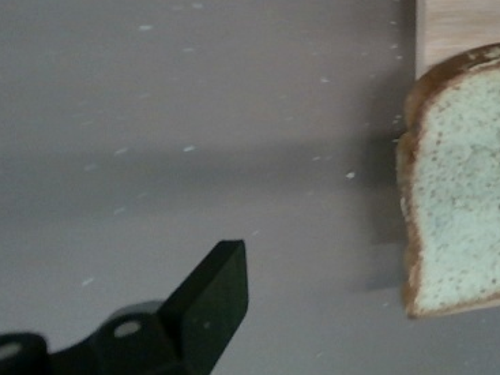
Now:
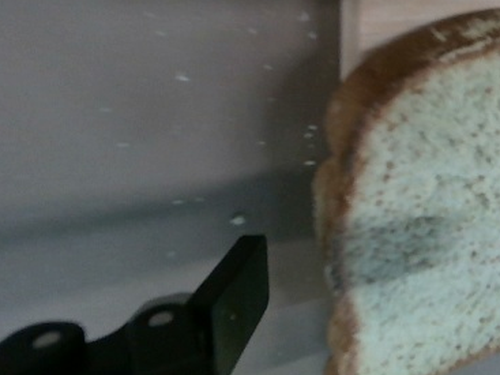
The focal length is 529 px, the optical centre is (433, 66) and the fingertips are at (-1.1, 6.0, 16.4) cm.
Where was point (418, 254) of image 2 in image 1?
[461, 199]
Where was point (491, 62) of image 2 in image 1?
out of view
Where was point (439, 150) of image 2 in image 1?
[472, 128]
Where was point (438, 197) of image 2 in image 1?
[472, 160]
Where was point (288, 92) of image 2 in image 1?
[383, 92]
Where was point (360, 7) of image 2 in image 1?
[425, 40]
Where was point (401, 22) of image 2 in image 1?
[450, 49]
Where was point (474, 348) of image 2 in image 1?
out of view
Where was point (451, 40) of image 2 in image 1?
[478, 58]
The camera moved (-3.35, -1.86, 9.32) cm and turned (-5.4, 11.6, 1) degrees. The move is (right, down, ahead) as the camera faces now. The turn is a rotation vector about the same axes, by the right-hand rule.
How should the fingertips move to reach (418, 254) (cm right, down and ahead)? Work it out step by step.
In image 1: (461, 199)
Lens distortion: small
With the camera's turn undone = (461, 199) rotated by (5.4, -11.6, -1) degrees = (356, 148)
Shift in y = 148 − 254 = -106 px
Pixels from centre = 148 − 66 = 82 px
Depth = (focal length × move down − pixels from centre × move ahead) ÷ shift = (529 × (-1.86) − 82 × 9.32) ÷ (-106) = (-983.94 − 764.24) ÷ (-106) = -1748.18 ÷ (-106) = 16.5 cm
Right of the camera = (x − centre x) × depth ÷ focal length = (418 − 433) × 16.5 ÷ 529 = -0.5 cm
Down from the camera = (y − centre y) × depth ÷ focal length = (254 − 66) × 16.5 ÷ 529 = 5.9 cm
Offset = (right, down, depth) − fingertips = (-0.5, 5.9, 16.5) − (-1.1, 6.0, 16.4) = (0.6, -0.1, 0.1) cm
Would the fingertips close on that exact spot? yes
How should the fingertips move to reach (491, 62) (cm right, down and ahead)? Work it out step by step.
In image 1: out of view, so can't triangulate
Estimated depth ≈ 14.5 cm
Right of the camera = (x − centre x) × depth ÷ focal length = (491 − 433) × 14.5 ÷ 529 = 1.6 cm
Down from the camera = (y − centre y) × depth ÷ focal length = (62 − 66) × 14.5 ÷ 529 = -0.1 cm
Offset = (right, down, depth) − fingertips = (1.6, -0.1, 14.5) − (-1.1, 6.0, 16.4) = (2.7, -6.1, -1.9) cm
Would the fingertips close on that exact spot? no
